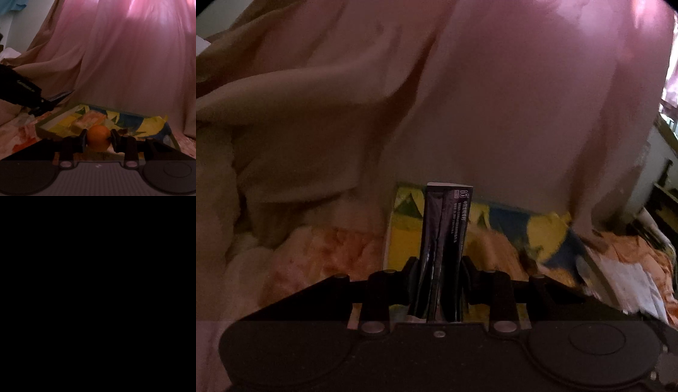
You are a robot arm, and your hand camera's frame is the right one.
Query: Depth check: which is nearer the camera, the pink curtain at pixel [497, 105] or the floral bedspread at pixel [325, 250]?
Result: the floral bedspread
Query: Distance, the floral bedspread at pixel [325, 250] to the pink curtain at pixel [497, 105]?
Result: 37.7cm
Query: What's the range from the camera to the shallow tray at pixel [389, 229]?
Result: 27.0cm
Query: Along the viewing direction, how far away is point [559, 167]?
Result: 48.9cm
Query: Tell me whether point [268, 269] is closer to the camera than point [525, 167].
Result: yes
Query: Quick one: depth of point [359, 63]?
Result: 20.1cm
